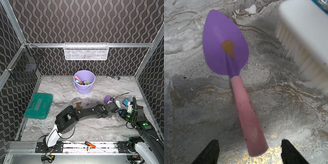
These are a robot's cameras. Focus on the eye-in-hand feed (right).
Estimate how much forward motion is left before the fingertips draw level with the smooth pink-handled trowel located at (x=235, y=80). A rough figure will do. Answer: 8 cm
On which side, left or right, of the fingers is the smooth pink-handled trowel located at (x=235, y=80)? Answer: left
